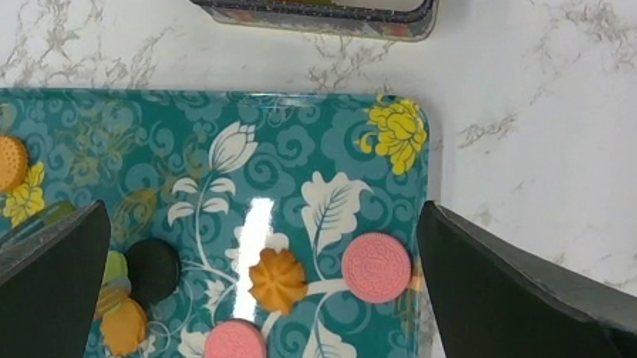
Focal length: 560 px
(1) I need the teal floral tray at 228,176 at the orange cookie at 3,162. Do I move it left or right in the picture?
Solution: left
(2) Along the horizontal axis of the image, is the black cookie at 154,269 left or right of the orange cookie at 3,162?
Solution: right
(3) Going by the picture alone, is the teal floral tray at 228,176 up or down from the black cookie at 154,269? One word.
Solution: up
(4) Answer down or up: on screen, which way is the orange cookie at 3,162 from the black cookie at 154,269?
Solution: up
